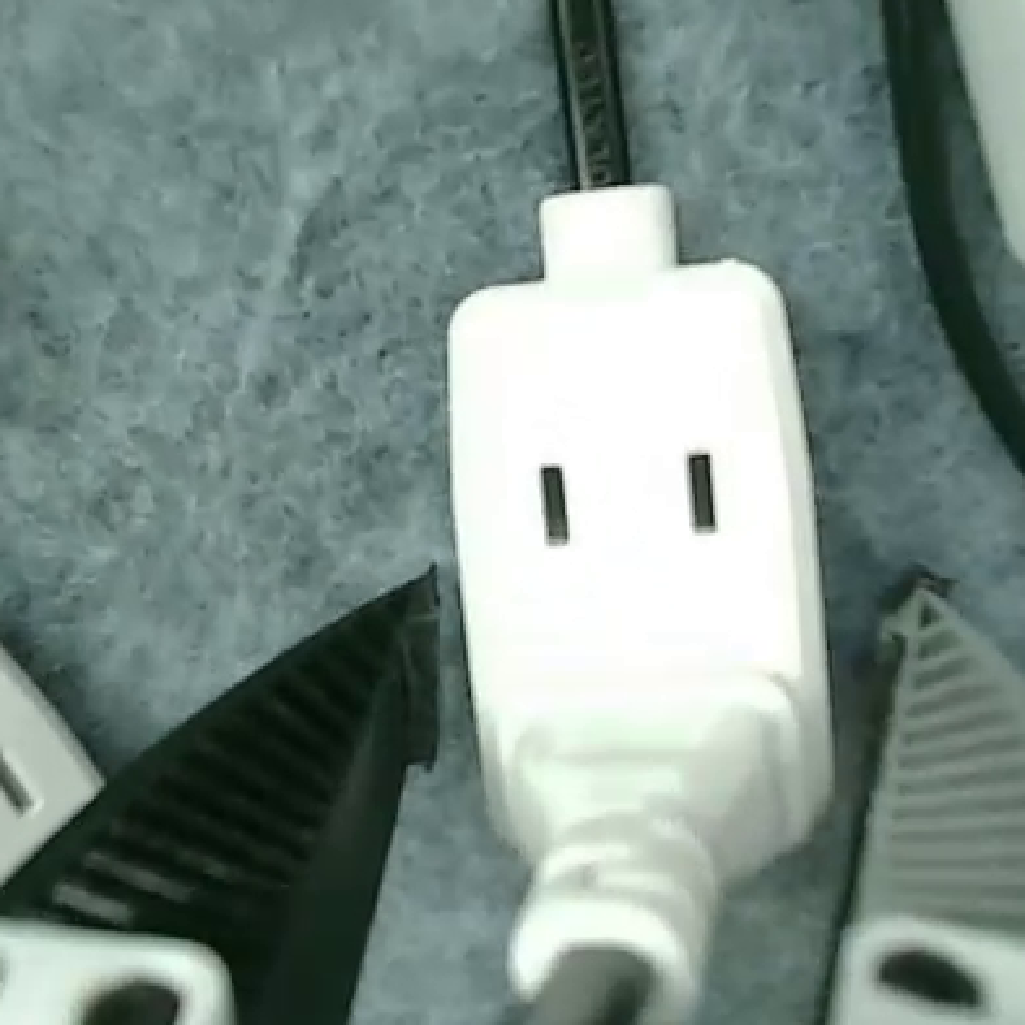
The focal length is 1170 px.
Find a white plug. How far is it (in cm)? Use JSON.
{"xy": [633, 516], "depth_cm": 9.5}
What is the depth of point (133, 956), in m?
0.077
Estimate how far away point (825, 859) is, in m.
0.128
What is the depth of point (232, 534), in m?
0.122
